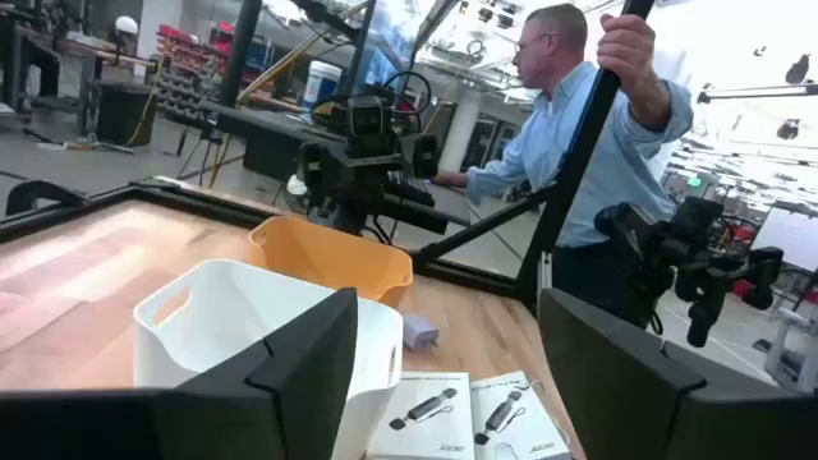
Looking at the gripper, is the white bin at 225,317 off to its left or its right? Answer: Left.
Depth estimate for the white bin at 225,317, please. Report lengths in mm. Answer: Approximately 405 mm.
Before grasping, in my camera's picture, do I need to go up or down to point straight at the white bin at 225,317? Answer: Down.
